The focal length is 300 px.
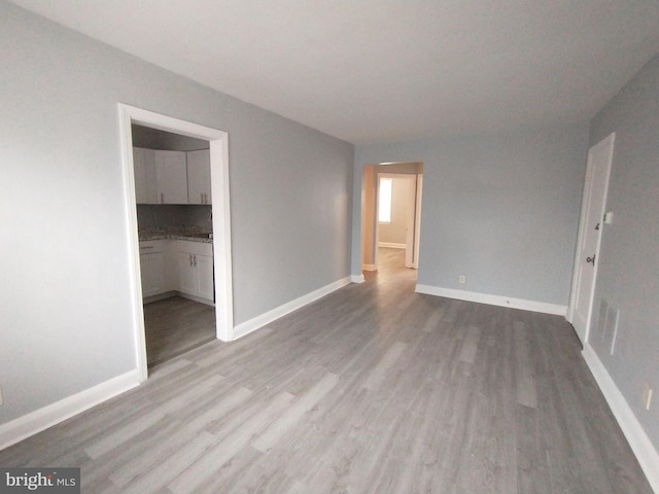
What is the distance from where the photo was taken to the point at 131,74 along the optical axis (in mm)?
2176

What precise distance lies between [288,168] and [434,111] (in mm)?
1798

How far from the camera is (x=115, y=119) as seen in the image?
2.12 m

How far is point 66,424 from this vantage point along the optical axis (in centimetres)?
196

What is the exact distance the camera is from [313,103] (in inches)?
124

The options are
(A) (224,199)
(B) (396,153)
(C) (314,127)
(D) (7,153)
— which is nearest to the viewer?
(D) (7,153)

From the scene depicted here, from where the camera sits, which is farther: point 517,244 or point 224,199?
point 517,244

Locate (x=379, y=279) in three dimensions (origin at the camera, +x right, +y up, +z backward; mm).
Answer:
(984, -639, -5961)

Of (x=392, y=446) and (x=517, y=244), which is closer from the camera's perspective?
(x=392, y=446)

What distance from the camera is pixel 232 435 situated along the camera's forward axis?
74.8 inches

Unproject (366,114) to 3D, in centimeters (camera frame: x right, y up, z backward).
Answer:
(42, 152, -348)

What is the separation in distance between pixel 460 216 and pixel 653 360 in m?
3.09

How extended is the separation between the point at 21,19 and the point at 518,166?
16.2ft

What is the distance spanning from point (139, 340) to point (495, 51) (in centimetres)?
334

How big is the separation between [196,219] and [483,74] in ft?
14.5

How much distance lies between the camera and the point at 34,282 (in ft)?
6.01

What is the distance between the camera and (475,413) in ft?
7.00

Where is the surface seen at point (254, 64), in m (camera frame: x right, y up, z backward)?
(-0.56, 1.38, -2.28)

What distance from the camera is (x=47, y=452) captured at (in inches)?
68.1

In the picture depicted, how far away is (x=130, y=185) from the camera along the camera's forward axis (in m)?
2.22

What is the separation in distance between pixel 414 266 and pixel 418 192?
1.70m

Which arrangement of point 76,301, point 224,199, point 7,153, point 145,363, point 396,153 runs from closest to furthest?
point 7,153 < point 76,301 < point 145,363 < point 224,199 < point 396,153

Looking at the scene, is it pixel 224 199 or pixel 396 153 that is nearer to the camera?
pixel 224 199
